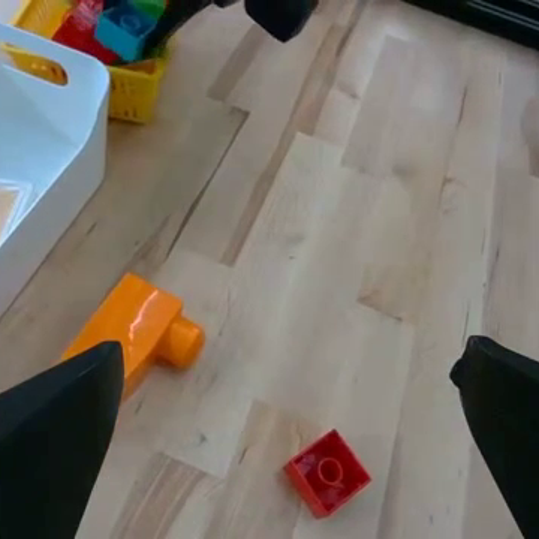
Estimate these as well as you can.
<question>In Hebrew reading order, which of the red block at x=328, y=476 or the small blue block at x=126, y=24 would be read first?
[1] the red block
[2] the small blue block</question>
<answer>[1] the red block</answer>
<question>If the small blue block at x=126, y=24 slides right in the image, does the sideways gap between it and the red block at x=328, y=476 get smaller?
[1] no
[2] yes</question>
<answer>[2] yes</answer>
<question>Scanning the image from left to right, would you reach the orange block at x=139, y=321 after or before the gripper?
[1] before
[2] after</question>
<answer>[1] before</answer>
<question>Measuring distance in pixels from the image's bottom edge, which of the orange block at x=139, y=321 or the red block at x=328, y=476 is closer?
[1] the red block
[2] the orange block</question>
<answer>[1] the red block</answer>
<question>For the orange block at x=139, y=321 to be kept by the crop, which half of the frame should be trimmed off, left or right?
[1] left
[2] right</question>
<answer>[2] right</answer>
